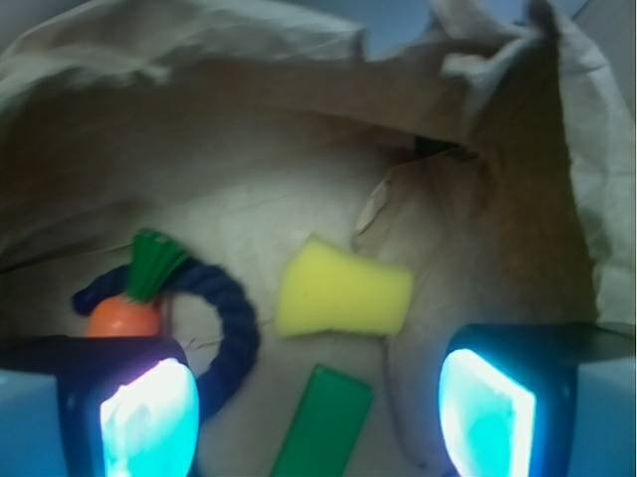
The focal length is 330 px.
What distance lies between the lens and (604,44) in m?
0.144

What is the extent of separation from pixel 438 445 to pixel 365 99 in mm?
159

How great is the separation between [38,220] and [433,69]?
7.02 inches

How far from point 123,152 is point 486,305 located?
0.187 m

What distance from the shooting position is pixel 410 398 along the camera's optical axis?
0.156 meters

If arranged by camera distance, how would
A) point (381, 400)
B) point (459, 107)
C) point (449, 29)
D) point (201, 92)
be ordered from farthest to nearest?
point (381, 400)
point (201, 92)
point (459, 107)
point (449, 29)

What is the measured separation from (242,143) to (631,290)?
0.151m

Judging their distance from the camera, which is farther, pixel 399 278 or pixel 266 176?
pixel 266 176

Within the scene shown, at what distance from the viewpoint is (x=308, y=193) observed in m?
0.172

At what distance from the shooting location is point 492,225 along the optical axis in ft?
0.510

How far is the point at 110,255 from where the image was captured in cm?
16.5

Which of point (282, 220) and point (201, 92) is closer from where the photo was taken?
point (201, 92)

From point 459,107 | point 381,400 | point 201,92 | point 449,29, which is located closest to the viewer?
point 449,29

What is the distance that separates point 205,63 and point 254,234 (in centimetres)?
9.0

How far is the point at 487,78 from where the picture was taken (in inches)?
2.36

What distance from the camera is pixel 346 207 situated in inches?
6.75

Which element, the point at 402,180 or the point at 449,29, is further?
the point at 402,180

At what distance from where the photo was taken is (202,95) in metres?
0.128

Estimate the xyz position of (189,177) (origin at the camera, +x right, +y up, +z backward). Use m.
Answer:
(-0.057, 0.033, -0.165)

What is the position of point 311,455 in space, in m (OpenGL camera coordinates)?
(0.004, -0.095, -0.143)

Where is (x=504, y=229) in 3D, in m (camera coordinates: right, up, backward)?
(0.096, 0.007, -0.152)

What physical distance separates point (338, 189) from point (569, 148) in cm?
11.5

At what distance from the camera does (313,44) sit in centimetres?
7.7
